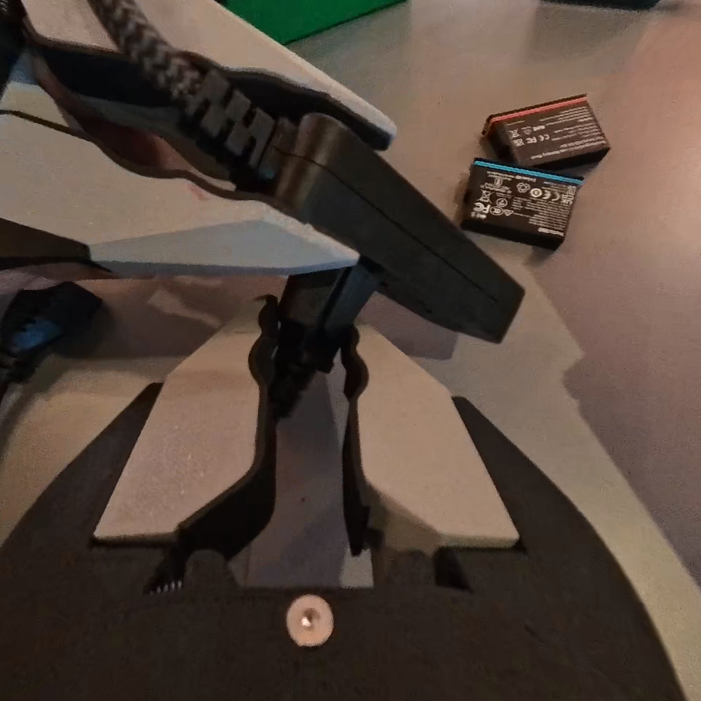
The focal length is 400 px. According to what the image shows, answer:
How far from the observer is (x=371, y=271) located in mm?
117

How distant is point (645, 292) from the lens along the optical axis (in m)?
0.211

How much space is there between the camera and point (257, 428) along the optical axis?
82 mm

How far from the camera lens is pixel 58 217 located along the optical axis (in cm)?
8.5

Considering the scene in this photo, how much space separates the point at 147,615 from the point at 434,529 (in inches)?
1.71

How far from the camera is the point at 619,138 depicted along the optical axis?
248 mm

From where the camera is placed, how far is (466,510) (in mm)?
70

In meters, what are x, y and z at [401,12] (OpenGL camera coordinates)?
(0.036, 0.254, -0.303)

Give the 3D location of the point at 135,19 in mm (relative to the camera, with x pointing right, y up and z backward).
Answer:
(-44, 68, -77)

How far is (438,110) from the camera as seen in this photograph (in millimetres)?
264

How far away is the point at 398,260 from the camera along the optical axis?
0.115m

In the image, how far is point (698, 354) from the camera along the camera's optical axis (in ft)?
0.652

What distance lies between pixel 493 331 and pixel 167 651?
0.141 m

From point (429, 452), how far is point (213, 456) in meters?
0.042

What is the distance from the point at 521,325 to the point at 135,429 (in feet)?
0.603

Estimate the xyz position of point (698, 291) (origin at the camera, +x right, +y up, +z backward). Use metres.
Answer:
(0.165, 0.029, -0.211)

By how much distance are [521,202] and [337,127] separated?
0.516 ft
